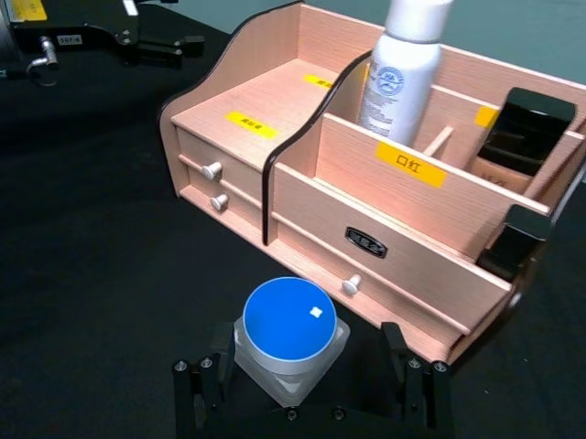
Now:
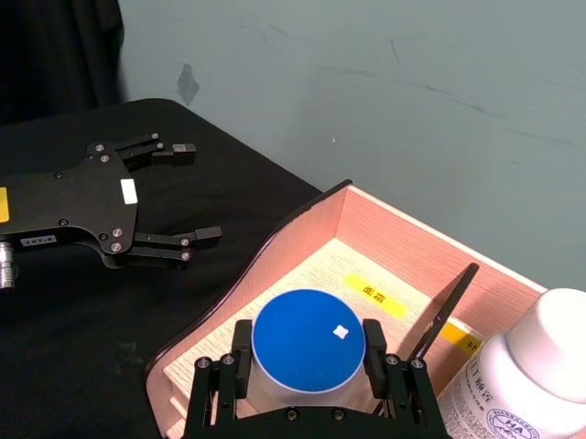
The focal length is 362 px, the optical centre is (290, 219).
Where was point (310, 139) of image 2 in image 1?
hidden
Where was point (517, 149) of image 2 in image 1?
out of view
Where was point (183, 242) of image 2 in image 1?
[176, 43]
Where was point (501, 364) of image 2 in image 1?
[382, 41]
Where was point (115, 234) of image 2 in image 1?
[125, 33]
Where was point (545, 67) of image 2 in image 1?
out of view
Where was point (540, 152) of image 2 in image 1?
out of view
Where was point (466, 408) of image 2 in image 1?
[369, 90]
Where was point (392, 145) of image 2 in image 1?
out of view
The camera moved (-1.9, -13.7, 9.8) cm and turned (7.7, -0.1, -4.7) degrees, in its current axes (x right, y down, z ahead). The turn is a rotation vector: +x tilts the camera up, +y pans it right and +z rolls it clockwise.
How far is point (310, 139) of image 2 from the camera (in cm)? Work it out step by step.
In image 1: hidden, so can't triangulate
Depth ≈ 50.2 cm
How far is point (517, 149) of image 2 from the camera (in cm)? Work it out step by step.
In image 1: out of view, so can't triangulate
Depth ≈ 33.0 cm
